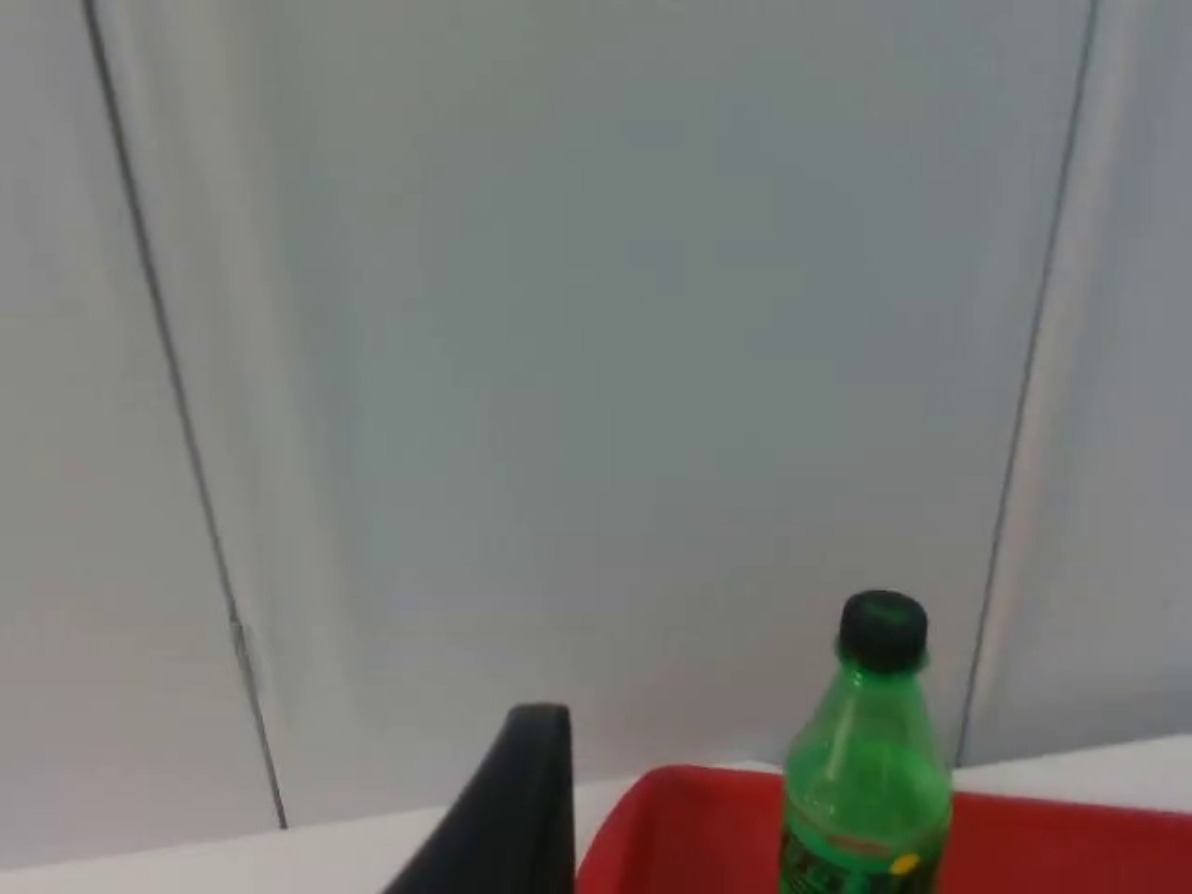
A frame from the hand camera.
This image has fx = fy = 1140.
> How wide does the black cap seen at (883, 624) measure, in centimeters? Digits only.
2.9
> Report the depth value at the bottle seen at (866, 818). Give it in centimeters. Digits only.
40.9
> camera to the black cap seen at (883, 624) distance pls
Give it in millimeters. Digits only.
391
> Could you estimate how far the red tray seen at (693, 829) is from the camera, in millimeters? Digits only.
616
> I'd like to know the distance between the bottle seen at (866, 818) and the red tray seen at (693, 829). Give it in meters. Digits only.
0.223
